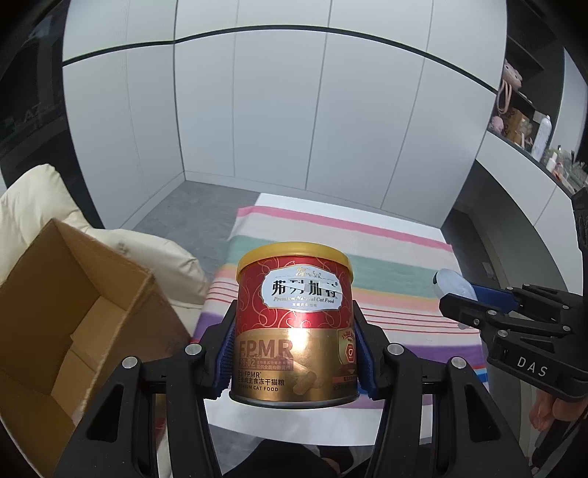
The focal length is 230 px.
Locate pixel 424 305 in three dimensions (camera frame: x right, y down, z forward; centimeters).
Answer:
(26.3, 11.3, 38.5)

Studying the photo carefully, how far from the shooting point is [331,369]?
0.242ft

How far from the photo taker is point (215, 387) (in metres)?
0.064

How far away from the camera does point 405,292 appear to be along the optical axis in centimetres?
40.4

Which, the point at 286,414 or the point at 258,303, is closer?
the point at 258,303

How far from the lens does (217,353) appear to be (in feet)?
0.249

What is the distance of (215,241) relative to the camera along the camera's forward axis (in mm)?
1085

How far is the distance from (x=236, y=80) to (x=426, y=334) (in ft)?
4.319

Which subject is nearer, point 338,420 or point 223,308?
point 338,420

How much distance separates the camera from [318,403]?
0.218 ft

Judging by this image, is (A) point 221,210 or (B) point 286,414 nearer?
(B) point 286,414

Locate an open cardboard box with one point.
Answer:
[74, 313]

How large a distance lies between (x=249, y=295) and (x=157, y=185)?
4.760ft

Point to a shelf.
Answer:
(529, 121)

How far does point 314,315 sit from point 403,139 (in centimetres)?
117.4

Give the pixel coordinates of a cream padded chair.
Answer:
[33, 206]

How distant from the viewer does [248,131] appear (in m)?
1.135

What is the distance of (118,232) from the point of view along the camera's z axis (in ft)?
1.123

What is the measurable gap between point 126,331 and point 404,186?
1.309 m

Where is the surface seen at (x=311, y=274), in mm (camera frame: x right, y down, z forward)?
(8, 10, 90)
